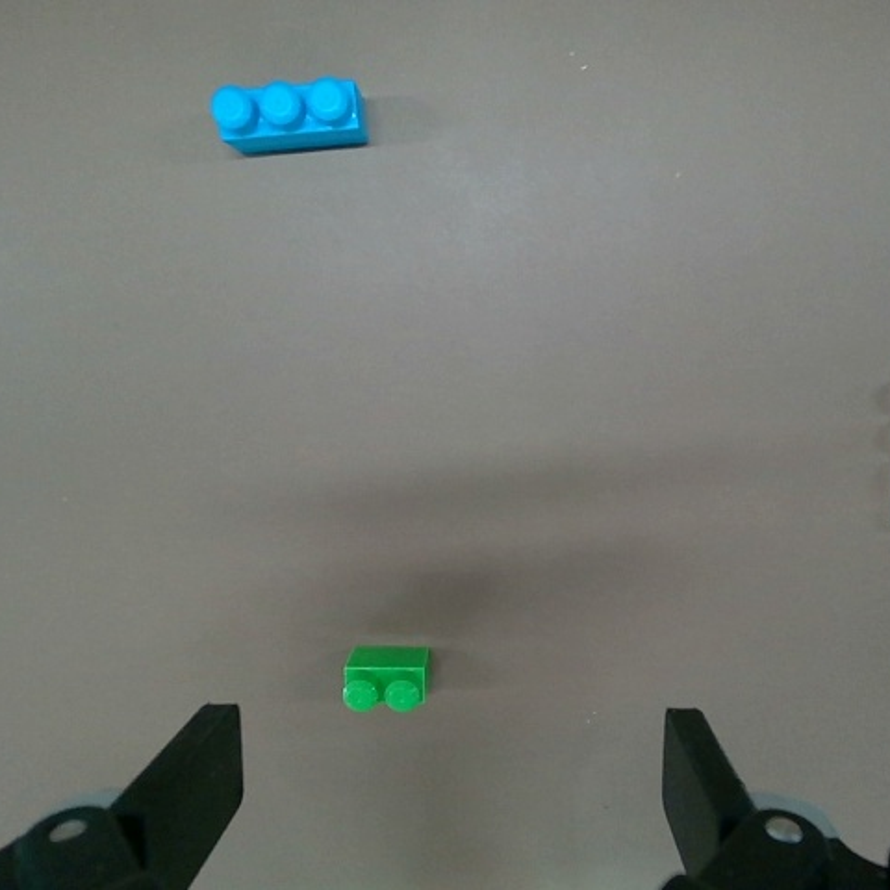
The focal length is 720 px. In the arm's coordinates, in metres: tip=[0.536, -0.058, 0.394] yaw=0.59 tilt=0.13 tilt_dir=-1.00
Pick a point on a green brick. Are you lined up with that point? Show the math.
Green brick: pixel (386, 679)
Spot straight below the gripper: (488, 423)
Gap right in the picture ≈ -0.082 m
Gap up in the picture ≈ -0.191 m
Picture right, in the arm's axes = (cos(yaw), sin(yaw)) = (cos(0.59), sin(0.59)) = (0.831, 0.556)
Picture up, in the arm's axes = (-sin(yaw), cos(yaw)) = (-0.556, 0.831)
Move = gap right * picture right + gap up * picture up = -0.082 * (0.831, 0.556) + (-0.191) * (-0.556, 0.831) = (0.038, -0.204) m
Goal = tip + move = (0.536, -0.058) + (0.038, -0.204) = (0.574, -0.262) m
Length of the move = sqrt(0.038^2 + (-0.204)^2) = 0.208 m
Lined up (within 0.02 m)? 0.208 >= 0.02, so no
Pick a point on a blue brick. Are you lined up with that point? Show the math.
Blue brick: pixel (290, 117)
Spot straight below the gripper: (488, 423)
Gap right in the picture ≈ -0.122 m
Gap up in the picture ≈ 0.213 m
Picture right, in the arm's axes = (cos(yaw), sin(yaw)) = (cos(0.59), sin(0.59)) = (0.831, 0.556)
Picture up, in the arm's axes = (-sin(yaw), cos(yaw)) = (-0.556, 0.831)
Move = gap right * picture right + gap up * picture up = -0.122 * (0.831, 0.556) + 0.213 * (-0.556, 0.831) = (-0.220, 0.109) m
Goal = tip + move = (0.536, -0.058) + (-0.220, 0.109) = (0.316, 0.051) m
Length of the move = sqrt((-0.220)^2 + 0.109^2) = 0.246 m
Lined up (within 0.02 m)? 0.246 >= 0.02, so no
